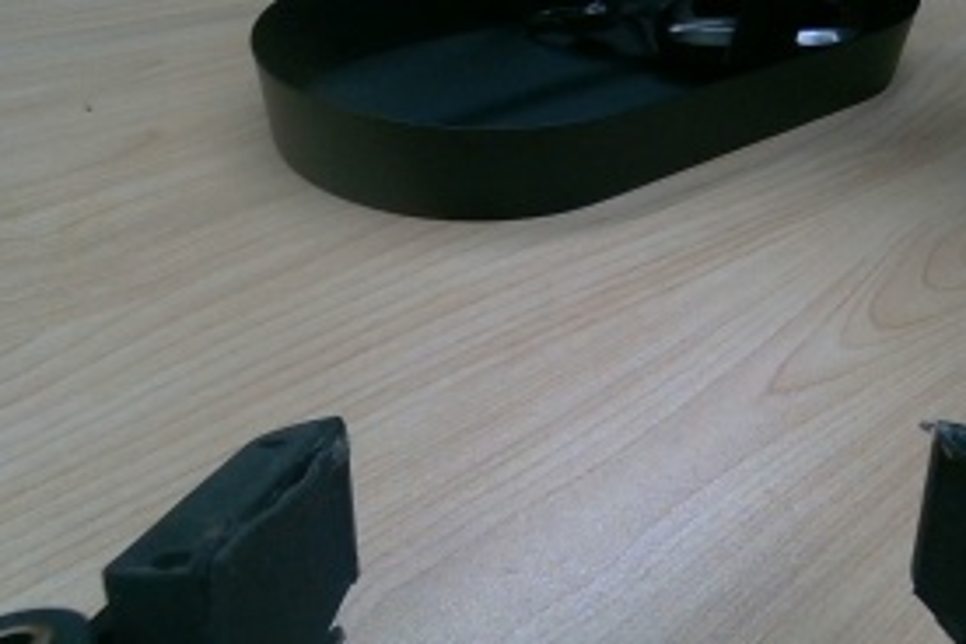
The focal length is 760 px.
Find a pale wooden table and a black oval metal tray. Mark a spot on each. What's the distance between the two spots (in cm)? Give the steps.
Pale wooden table: at (645, 369), depth: about 20.3 cm
Black oval metal tray: at (523, 148), depth: about 23.2 cm
Offset in the image plane: about 7.8 cm
Depth offset = 23.2 - 20.3 = 2.9 cm
Total distance = sqrt(offset in the image plane^2 + depth offset^2) = sqrt(7.8^2 + 2.9^2) = 8.3 cm
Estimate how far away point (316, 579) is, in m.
0.083
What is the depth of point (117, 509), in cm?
16.4
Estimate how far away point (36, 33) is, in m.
0.337
